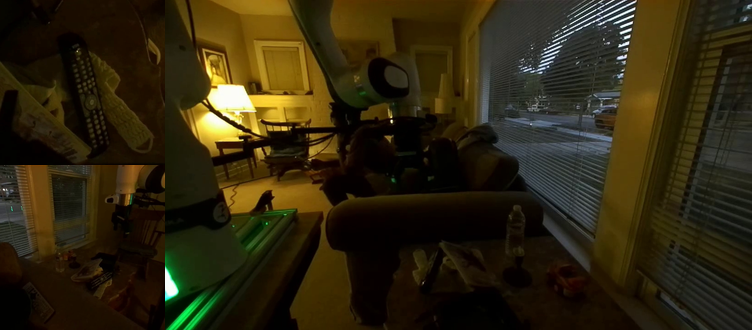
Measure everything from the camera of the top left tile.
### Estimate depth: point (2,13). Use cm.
That's 46.1cm.

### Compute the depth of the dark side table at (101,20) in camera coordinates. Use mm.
Roughly 470mm.

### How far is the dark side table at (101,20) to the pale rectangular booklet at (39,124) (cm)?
19.9cm or so.

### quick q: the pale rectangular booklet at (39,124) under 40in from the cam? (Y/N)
Y.

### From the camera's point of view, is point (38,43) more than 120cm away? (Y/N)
N.

